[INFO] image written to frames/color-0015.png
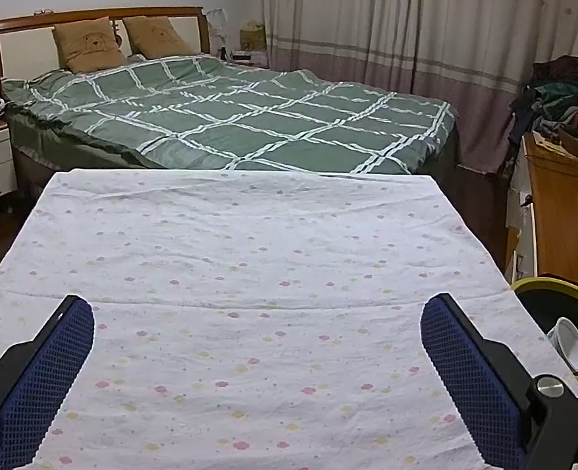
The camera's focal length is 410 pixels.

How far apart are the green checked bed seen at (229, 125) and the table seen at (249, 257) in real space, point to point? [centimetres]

119 centimetres.

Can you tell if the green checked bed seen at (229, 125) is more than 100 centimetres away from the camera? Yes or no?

Yes.

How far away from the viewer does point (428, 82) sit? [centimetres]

298 centimetres.

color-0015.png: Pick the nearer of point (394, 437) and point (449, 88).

Point (394, 437).

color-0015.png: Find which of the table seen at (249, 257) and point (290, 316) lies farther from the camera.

The table seen at (249, 257).

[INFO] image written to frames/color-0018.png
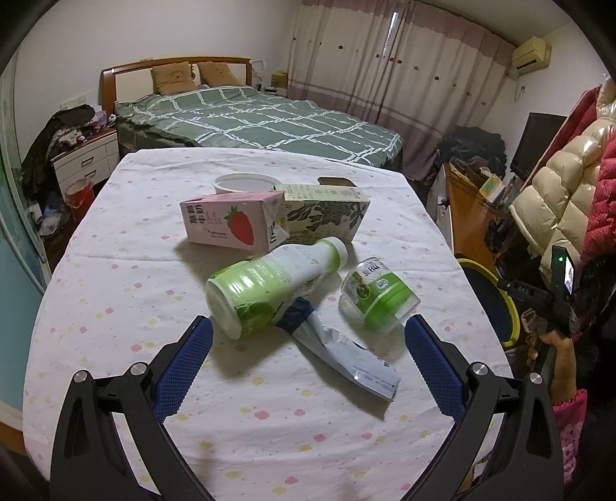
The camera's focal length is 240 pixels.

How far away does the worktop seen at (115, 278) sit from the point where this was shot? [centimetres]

20 centimetres.

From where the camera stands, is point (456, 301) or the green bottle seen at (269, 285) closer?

The green bottle seen at (269, 285).

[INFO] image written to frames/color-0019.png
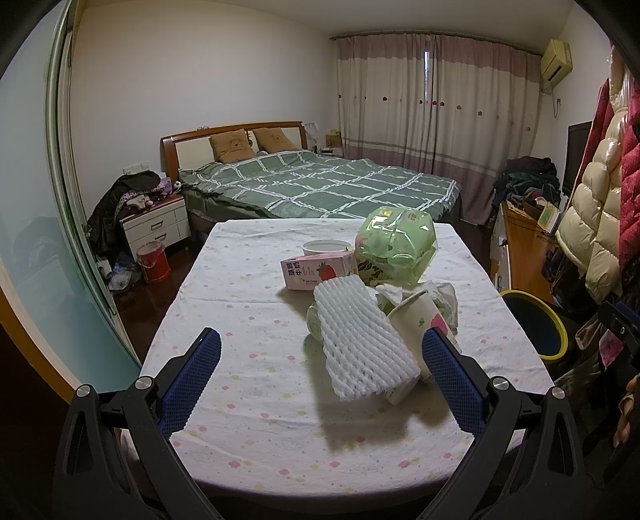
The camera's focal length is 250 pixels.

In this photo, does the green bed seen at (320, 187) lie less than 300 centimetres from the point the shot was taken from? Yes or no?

Yes.

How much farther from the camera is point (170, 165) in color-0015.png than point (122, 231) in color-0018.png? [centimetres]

99 centimetres.

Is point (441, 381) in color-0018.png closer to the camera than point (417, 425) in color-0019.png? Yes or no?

Yes.

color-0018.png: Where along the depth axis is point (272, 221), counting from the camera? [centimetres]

21 centimetres.

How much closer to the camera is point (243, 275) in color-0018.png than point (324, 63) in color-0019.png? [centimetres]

265 centimetres.

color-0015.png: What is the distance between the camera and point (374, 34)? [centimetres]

303 centimetres.

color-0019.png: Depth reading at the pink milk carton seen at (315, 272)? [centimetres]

37 centimetres.

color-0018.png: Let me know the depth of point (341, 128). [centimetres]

161 centimetres.

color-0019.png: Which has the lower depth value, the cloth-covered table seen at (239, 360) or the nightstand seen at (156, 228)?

The cloth-covered table.

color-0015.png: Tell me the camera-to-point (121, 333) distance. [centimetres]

35 centimetres.

